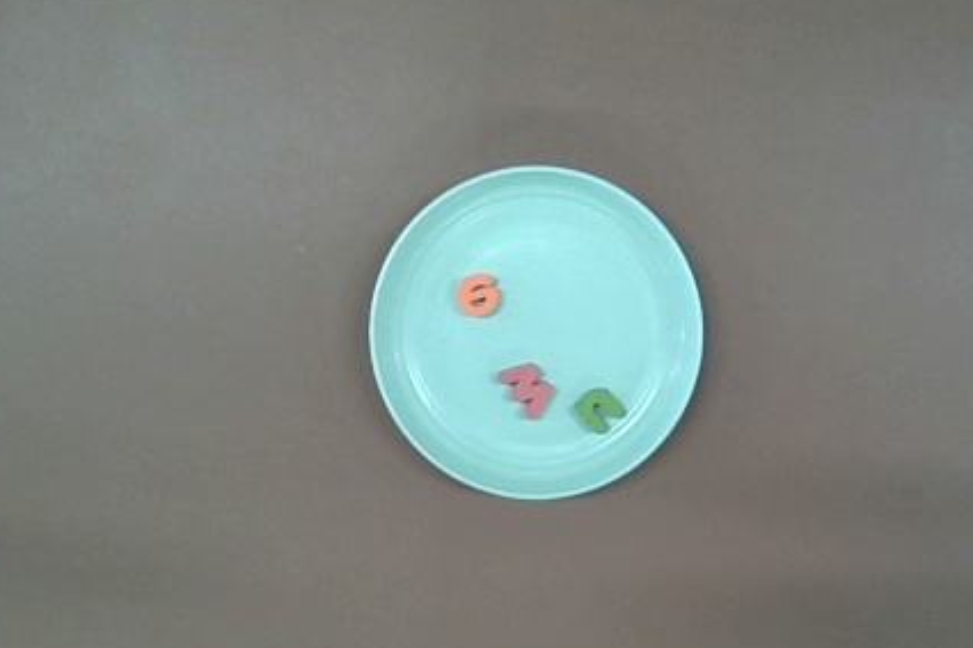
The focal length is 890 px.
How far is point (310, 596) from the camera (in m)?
0.585
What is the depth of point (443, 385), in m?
0.551
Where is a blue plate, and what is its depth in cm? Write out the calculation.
Position in the image: (598, 310)
Endpoints: (536, 168), (536, 498)
Size in the image = 498 - 168 = 330 px
Actual size: about 19.8 cm
Distance from the camera = focal length * actual size / size in the image = 890 * 19.8 / 330 = 53.4 cm
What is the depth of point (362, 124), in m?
0.530
